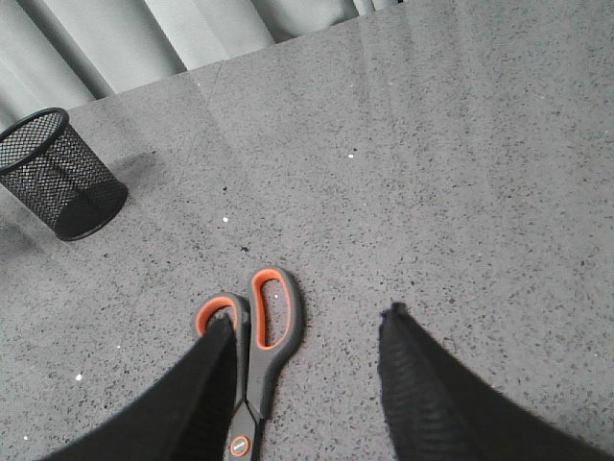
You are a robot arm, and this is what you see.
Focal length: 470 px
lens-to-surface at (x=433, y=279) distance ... 29 cm
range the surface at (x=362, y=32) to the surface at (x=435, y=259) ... 34 cm
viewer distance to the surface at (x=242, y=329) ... 30 cm
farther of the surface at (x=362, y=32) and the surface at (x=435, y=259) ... The surface at (x=362, y=32)
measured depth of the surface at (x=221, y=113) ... 53 cm
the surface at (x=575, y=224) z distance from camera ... 28 cm
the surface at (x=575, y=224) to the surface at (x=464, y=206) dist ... 7 cm
